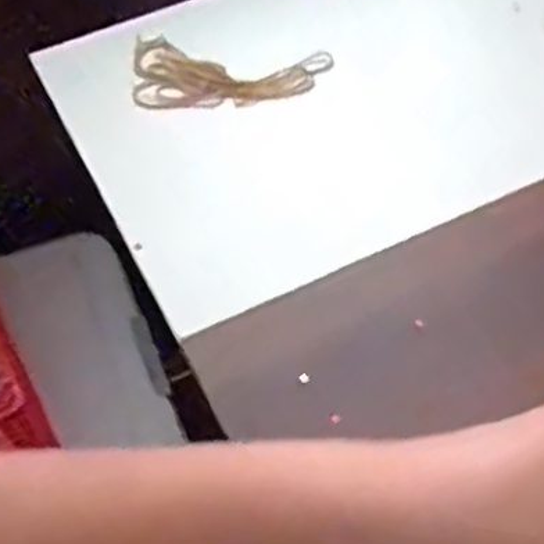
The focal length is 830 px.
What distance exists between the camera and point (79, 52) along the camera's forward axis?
620 millimetres

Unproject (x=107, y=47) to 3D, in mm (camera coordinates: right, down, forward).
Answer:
(-109, -151, 621)

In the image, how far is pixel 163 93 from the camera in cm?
57.9

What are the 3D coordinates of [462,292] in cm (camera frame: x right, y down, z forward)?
(11.2, 1.2, 47.8)

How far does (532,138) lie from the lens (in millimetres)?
712

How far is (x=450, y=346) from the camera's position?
470mm

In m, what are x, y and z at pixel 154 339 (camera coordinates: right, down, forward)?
(-0.132, 0.080, 0.981)

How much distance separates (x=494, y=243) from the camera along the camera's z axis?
1.591ft

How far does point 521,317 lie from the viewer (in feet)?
1.585

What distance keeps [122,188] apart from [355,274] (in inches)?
7.88

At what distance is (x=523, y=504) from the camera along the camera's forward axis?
222 mm

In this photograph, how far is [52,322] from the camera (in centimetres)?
95.9

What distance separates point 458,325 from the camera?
1.556 feet
